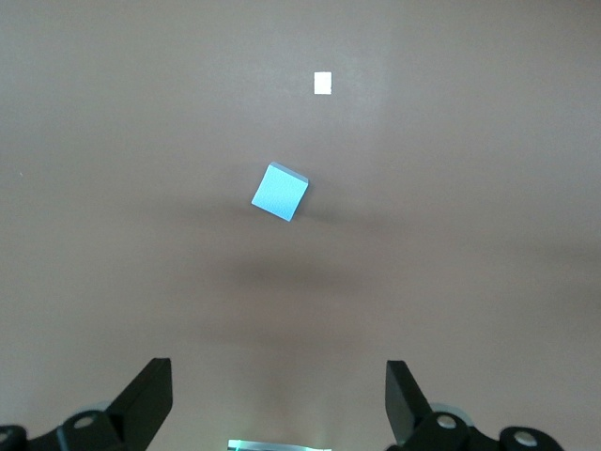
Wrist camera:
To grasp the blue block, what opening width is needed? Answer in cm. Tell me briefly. Something like 6.0 cm.
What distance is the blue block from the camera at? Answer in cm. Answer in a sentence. It's 50.8 cm away.
